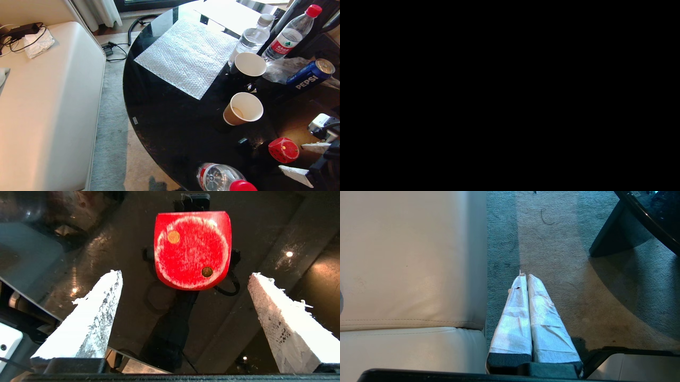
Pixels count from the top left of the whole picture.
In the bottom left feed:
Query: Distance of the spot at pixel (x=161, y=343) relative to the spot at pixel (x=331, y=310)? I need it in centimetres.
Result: 18.3cm
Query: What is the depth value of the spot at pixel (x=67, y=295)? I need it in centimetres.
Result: 19.7cm
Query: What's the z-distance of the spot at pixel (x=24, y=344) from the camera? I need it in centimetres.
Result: 29.1cm
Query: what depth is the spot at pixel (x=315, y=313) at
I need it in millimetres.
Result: 173mm
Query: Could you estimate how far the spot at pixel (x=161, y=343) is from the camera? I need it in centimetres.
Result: 20.6cm
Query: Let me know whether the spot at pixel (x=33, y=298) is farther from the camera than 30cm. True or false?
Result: false
